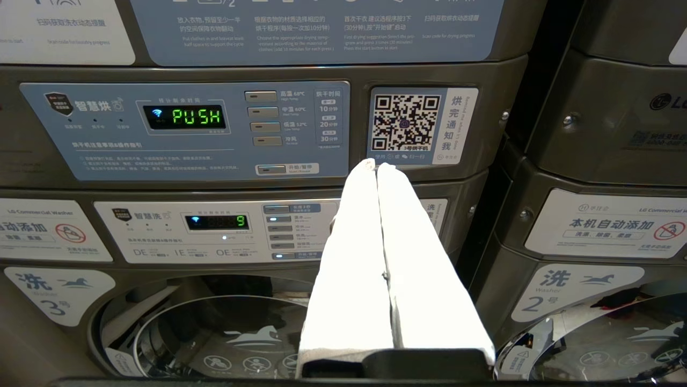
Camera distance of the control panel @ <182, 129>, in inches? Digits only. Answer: 12.9
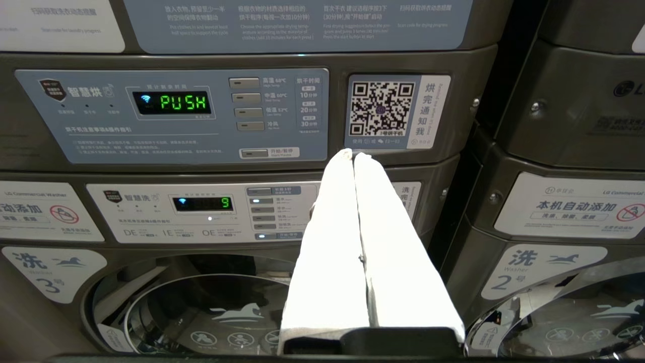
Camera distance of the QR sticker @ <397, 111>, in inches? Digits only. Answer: 13.5
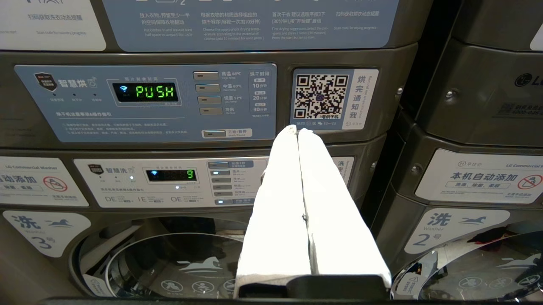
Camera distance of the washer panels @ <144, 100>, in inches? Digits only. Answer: 12.8
